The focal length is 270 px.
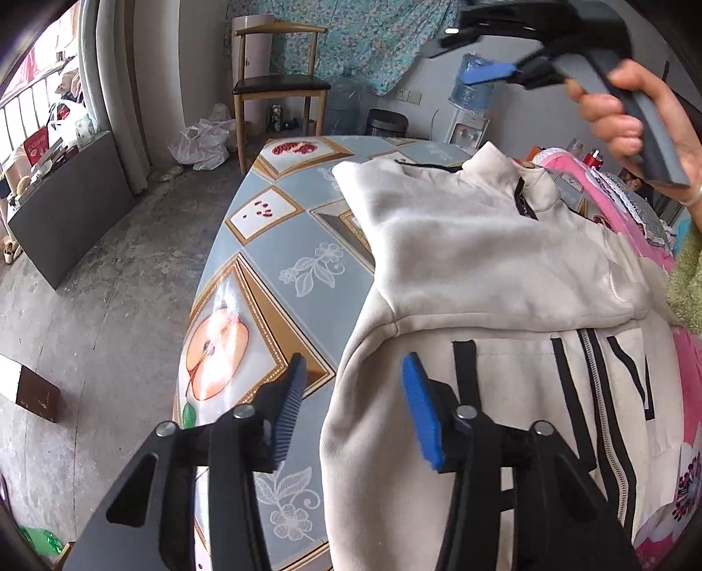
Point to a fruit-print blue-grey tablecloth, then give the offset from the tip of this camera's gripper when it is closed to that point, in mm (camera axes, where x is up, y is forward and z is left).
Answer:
[281,245], offset (76, 86, 57)

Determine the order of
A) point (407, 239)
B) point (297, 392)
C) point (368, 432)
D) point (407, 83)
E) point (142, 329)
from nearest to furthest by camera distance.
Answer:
1. point (297, 392)
2. point (368, 432)
3. point (407, 239)
4. point (142, 329)
5. point (407, 83)

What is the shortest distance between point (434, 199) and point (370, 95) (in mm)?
1568

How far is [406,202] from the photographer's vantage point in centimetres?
24.2

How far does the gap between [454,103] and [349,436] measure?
6.054 feet

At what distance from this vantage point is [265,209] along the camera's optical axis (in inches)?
9.71

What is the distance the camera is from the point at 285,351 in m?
0.163

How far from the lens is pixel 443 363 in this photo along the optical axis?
16.7cm

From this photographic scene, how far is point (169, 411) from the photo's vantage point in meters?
0.505

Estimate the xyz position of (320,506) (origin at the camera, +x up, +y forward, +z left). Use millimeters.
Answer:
(-112, 111, 16)

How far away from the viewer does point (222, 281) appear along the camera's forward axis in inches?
7.93

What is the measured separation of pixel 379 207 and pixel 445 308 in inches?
4.32

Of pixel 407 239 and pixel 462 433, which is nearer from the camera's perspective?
pixel 462 433

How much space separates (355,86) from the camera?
118.8 cm

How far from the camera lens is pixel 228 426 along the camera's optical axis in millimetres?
68

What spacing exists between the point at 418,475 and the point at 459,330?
102 millimetres

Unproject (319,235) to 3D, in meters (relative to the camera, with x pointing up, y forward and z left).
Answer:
(0.051, 0.227, 0.027)

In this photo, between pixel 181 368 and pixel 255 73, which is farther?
pixel 255 73
